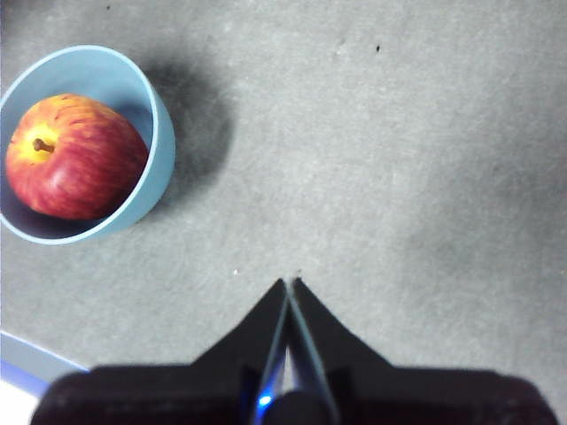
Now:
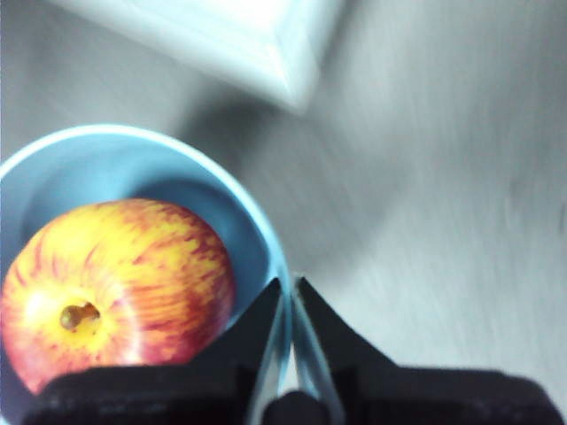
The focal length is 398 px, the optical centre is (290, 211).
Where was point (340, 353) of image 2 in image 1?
on the gripper
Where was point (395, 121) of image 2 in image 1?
[252, 12]
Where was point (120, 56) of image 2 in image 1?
[76, 13]
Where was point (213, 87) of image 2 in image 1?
[134, 18]
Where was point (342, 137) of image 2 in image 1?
[219, 30]
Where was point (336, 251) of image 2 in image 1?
[222, 108]
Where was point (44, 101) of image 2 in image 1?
[27, 53]
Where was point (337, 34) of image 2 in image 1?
out of view
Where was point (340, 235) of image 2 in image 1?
[224, 96]
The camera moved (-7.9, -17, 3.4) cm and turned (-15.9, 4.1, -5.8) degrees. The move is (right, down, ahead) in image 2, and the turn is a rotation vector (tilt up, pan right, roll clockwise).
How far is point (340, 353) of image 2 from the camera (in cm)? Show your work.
In image 1: it moves with the camera, so can't triangulate
Estimated depth ≈ 8.5 cm
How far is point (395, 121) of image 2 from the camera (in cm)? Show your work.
In image 1: (252, 12)
Lens distortion: small
Corrected for the turn = (252, 12) rotated by (15.9, -4.1, 5.8) degrees = (243, -161)
Disparity in y = -161 - 121 = -282 px
Pixels from centre = -161 - 211 = -372 px
Depth = (focal length × move down - pixels from centre × move ahead) / disparity = (398 × (-17) - (-372) × 3.4) / (-282) = (-6766 - (-1264.8)) / (-282) = -5501.2 / (-282) = 19.5 cm
